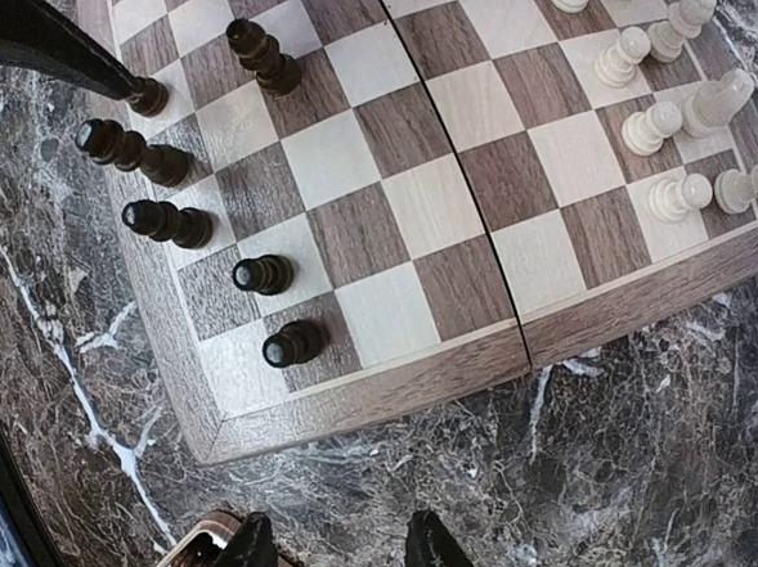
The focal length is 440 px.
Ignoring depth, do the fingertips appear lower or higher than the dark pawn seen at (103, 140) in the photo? lower
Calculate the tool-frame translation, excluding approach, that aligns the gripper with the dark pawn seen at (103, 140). 77 mm left, 84 mm up
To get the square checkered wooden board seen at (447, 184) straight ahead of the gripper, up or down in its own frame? up
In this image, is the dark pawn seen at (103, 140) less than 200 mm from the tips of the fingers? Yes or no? yes
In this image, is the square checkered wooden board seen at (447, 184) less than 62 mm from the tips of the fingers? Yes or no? no
